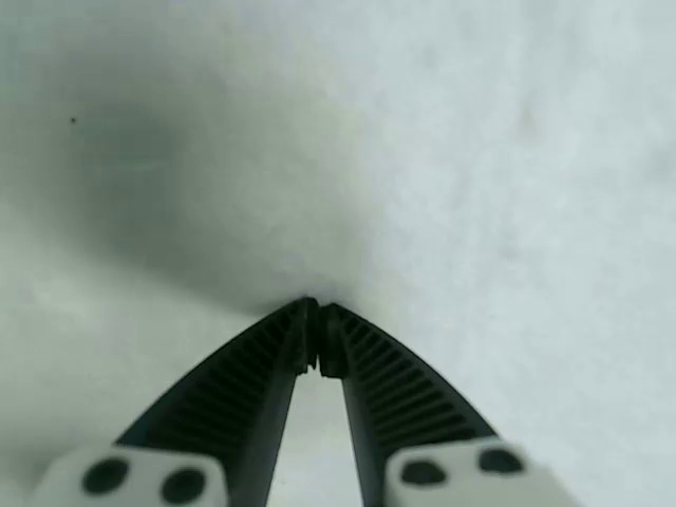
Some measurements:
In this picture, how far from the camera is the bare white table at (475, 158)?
12.6 cm, roughly.

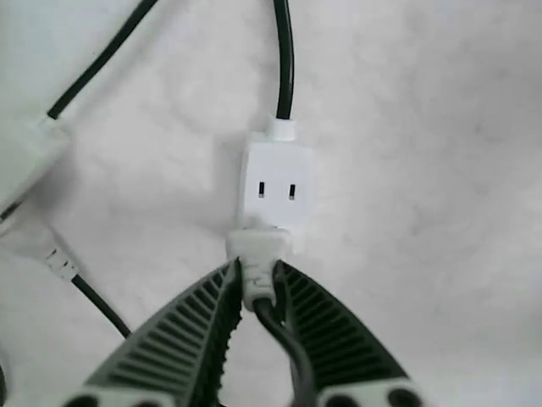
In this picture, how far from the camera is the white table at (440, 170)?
17.1 cm, roughly.

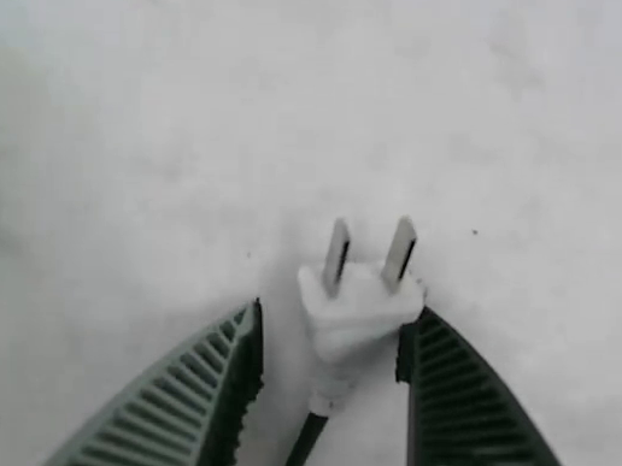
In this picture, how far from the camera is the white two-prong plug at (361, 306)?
11.1 cm, roughly.

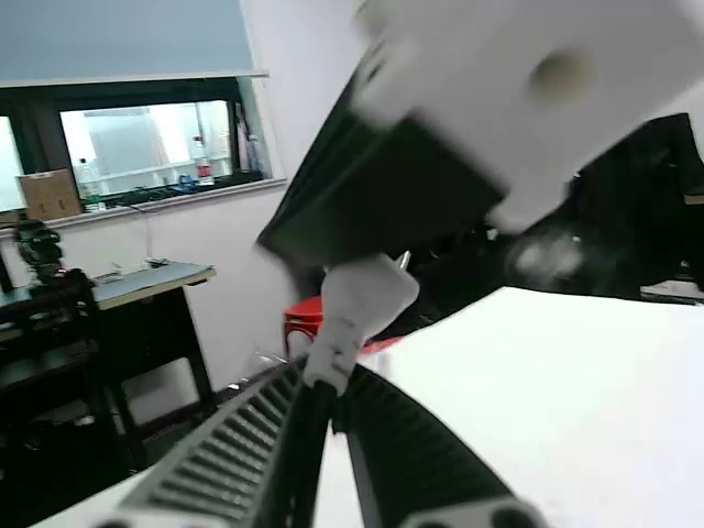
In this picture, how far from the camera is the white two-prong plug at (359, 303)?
12.4 cm, roughly.

